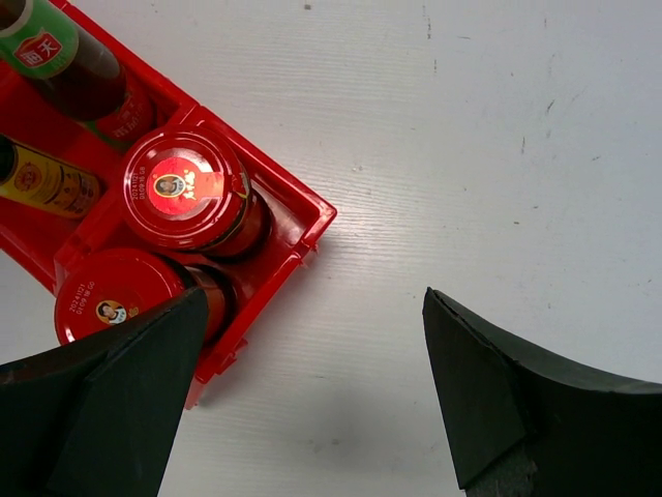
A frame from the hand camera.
* **the red tray at pixel (49, 243) sideways distance from gripper:** left: 0.222 meters
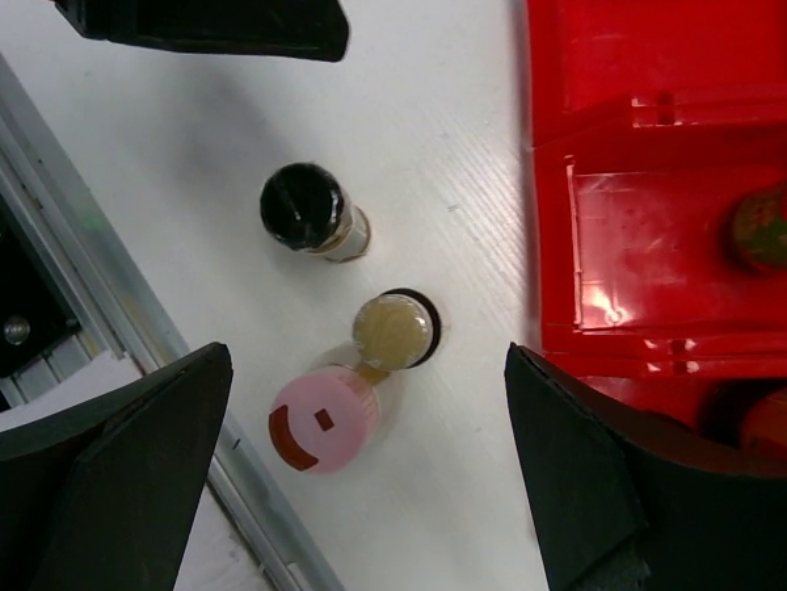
* **the red three-compartment tray at pixel (695, 131) sideways distance from gripper:** right: 0.157 meters
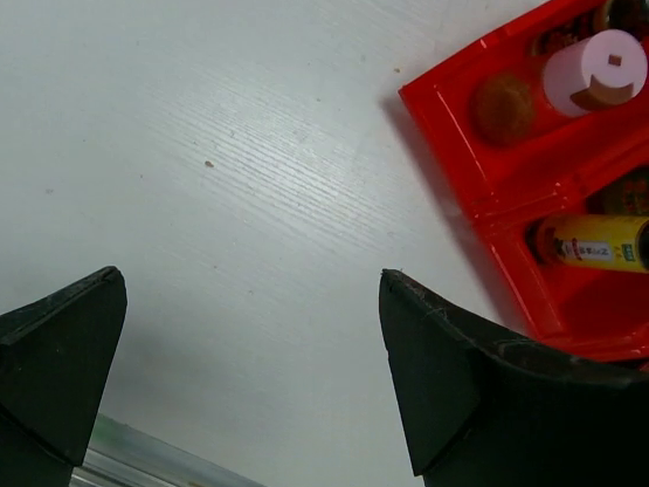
* **the red tray at pixel (585, 311) sideways distance from gripper:** right: 0.266 meters
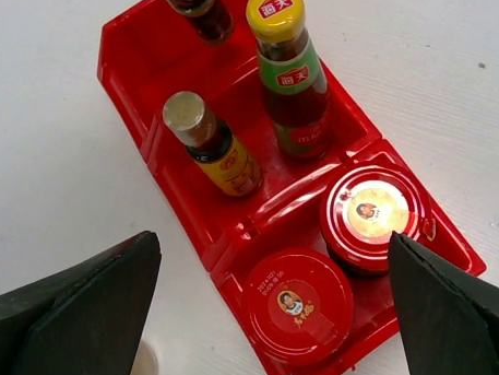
* **the red tray at pixel (153, 58) sideways distance from gripper:** left: 0.140 meters
